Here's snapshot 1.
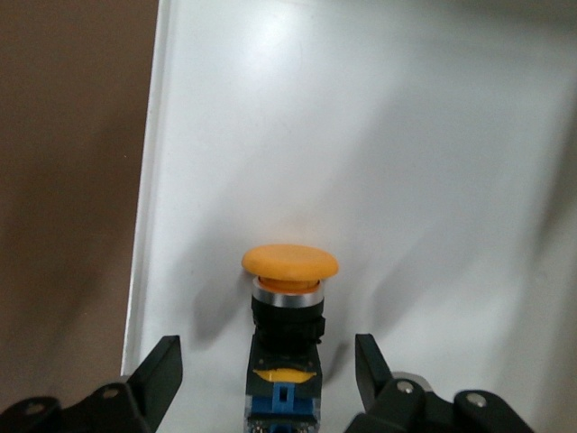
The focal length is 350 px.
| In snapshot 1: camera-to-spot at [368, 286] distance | 19.0cm |
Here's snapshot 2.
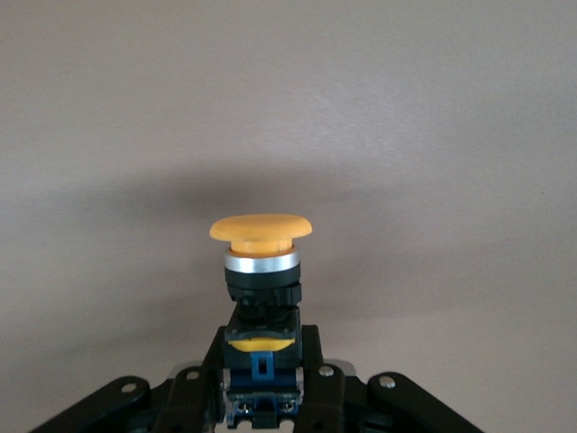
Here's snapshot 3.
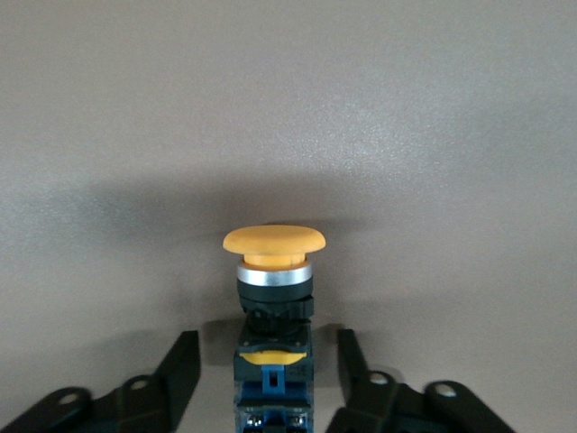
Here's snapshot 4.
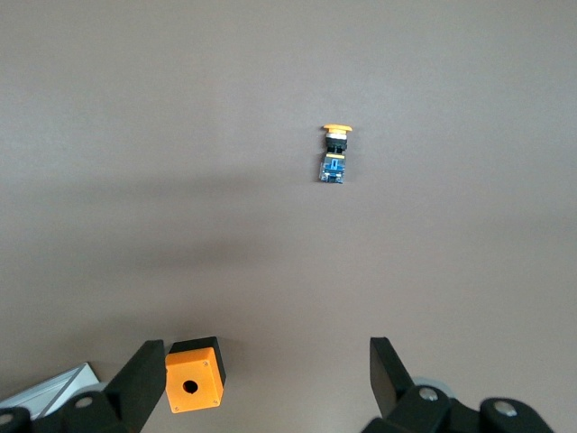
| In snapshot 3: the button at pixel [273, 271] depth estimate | 13.0cm |
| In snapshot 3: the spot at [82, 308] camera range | 15.7cm |
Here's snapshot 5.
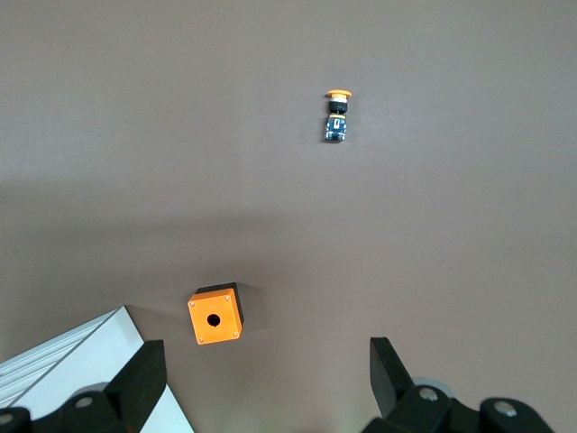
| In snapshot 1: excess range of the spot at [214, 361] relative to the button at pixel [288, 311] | 5.8cm |
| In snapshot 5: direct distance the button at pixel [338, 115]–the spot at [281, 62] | 13.0cm |
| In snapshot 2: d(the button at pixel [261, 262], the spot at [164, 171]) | 10.3cm |
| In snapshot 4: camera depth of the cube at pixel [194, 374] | 49.5cm |
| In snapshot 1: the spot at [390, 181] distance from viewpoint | 18.3cm |
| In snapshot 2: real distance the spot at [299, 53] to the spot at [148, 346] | 19.6cm |
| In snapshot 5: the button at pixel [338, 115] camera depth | 55.3cm |
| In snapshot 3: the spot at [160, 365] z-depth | 12.5cm |
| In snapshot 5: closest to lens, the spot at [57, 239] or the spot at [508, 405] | the spot at [508, 405] |
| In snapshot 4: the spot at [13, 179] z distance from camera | 49.5cm |
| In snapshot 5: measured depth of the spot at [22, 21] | 56.1cm |
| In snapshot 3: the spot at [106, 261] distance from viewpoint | 15.5cm |
